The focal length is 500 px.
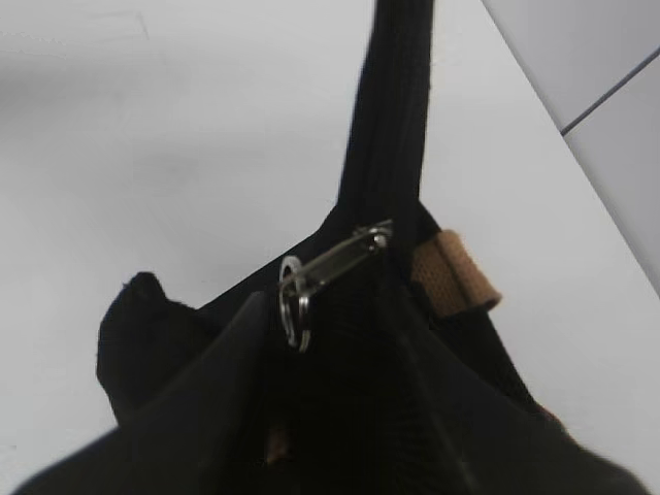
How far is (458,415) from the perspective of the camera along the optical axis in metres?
0.072

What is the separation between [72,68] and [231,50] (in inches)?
4.65

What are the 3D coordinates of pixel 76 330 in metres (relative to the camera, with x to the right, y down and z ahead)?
(-0.153, 0.061, 0.306)

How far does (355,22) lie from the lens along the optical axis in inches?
17.74

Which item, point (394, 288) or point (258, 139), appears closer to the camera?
point (394, 288)

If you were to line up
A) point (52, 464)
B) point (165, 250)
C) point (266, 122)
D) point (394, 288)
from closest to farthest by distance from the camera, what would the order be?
point (394, 288) < point (52, 464) < point (165, 250) < point (266, 122)

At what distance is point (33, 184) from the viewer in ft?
1.103

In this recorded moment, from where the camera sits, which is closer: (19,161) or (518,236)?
(19,161)

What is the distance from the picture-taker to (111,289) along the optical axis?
0.320 meters

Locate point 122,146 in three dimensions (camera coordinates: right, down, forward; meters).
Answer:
(-0.148, -0.058, 0.360)

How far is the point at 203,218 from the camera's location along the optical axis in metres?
0.351

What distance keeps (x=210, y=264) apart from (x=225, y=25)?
20.8cm

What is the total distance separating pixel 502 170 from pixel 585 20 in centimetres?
13.9

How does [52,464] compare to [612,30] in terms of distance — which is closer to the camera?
[52,464]

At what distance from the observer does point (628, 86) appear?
0.399 metres

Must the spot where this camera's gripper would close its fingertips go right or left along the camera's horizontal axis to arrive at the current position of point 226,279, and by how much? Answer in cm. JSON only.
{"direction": "left", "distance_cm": 6.9}

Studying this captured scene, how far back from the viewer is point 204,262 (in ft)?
1.112

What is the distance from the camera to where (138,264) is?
1.080 feet

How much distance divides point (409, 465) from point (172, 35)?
1.305 ft

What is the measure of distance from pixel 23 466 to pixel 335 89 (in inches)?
12.97

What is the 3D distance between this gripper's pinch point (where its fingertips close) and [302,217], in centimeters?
24.9

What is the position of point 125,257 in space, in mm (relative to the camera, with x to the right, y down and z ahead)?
(-134, 18, 329)

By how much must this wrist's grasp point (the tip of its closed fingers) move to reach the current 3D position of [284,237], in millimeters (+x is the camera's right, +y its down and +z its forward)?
(-33, -19, 236)

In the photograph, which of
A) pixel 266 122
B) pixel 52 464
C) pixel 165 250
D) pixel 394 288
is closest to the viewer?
pixel 394 288

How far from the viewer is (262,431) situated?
0.333ft

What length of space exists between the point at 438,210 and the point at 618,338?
0.162 m

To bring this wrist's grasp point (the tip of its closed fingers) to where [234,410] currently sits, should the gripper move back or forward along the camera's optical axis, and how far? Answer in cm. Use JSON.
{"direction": "back", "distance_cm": 4.8}
